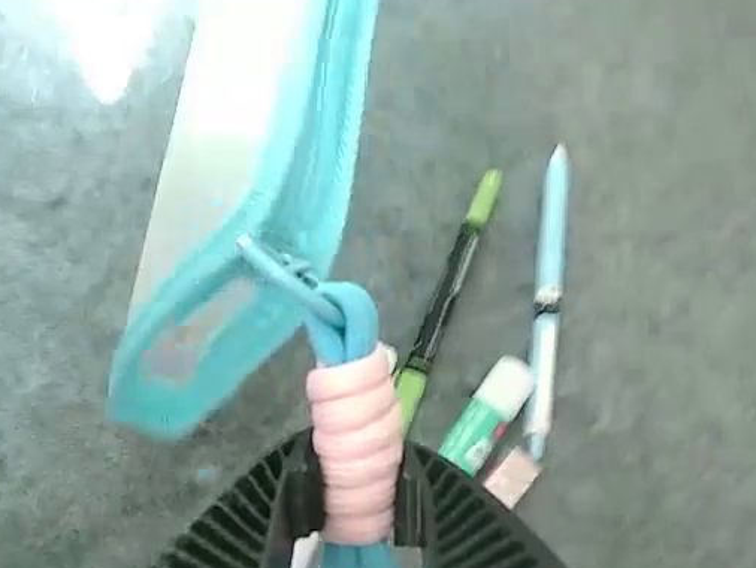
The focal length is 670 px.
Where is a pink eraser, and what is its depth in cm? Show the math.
Pixel: (510, 476)
Opposite edges: (499, 462), (526, 490)
Size in the image = √((526 − 499)² + (490 − 462)²) = 39 px
Real size ≈ 1.7 cm
Distance = focal length × real size / size in the image = 670 × 1.7 / 39 = 29.2 cm
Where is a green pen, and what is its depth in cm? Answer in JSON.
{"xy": [448, 298], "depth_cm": 30.4}
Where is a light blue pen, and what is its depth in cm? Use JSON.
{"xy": [550, 290], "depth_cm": 31.1}
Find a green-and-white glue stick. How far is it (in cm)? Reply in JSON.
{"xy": [480, 417], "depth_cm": 29.0}
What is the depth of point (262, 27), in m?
0.315
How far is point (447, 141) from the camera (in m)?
0.320
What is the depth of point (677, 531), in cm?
31.2
